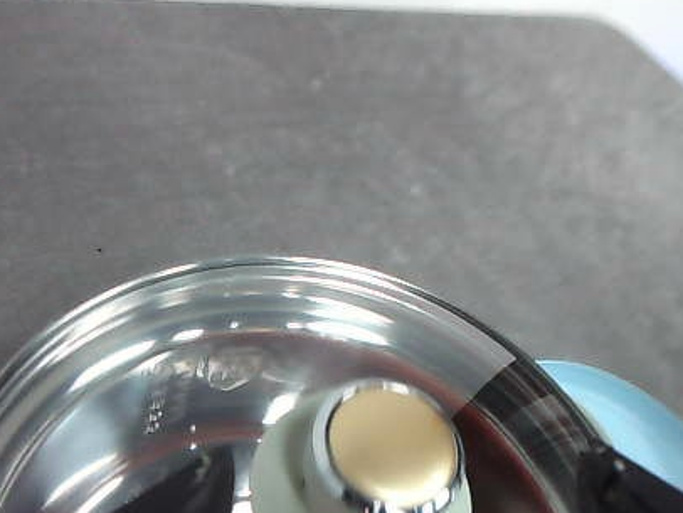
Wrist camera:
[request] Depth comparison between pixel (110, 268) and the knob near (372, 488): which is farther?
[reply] The farther one is pixel (110, 268).
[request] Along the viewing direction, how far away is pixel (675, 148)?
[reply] Pixel (675, 148) sits about 83.9 centimeters away.
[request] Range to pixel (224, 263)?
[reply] I'd estimate 32.3 centimeters.
